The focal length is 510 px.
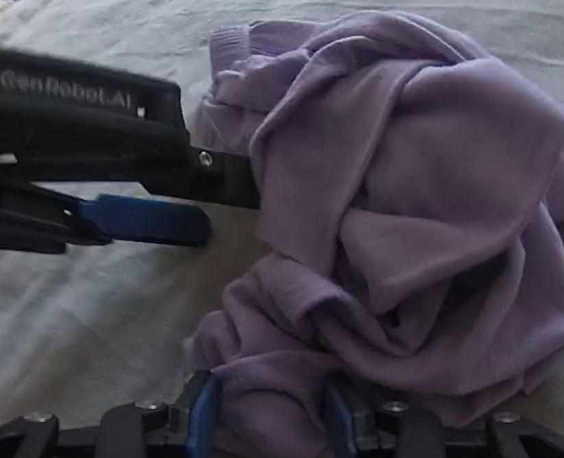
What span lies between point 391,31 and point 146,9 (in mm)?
399

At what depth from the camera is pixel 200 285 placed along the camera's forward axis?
0.209 metres

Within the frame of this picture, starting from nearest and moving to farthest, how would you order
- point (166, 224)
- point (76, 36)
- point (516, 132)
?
1. point (516, 132)
2. point (166, 224)
3. point (76, 36)

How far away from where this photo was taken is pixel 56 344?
0.682ft

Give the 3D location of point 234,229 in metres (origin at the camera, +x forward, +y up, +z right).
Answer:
(0.224, 0.000, -0.021)

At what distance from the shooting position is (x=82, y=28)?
0.498 m

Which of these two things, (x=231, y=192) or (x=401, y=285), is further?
(x=231, y=192)

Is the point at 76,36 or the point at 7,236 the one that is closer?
the point at 7,236

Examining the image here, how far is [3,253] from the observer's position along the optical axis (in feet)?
0.864

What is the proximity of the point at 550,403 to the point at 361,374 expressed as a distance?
68 millimetres

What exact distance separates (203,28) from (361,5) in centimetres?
12.8

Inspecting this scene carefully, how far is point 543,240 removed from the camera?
0.393ft

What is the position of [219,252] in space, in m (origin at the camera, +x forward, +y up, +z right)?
(0.218, -0.010, -0.027)

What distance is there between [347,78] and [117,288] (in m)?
0.141

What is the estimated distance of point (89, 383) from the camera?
19.0 centimetres

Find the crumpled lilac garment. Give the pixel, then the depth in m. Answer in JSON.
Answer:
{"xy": [408, 216], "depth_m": 0.122}

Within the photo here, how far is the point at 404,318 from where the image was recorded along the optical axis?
121mm

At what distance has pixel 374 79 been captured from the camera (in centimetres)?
13.4
